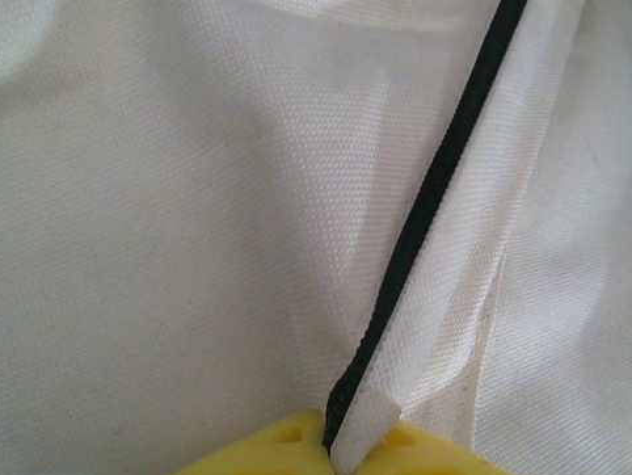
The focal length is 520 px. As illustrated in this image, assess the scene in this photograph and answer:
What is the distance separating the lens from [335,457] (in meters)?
0.074

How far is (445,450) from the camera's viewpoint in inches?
2.92

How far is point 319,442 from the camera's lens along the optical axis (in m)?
0.079

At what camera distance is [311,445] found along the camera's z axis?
77 millimetres

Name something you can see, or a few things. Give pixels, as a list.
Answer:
- black zipper [446, 173]
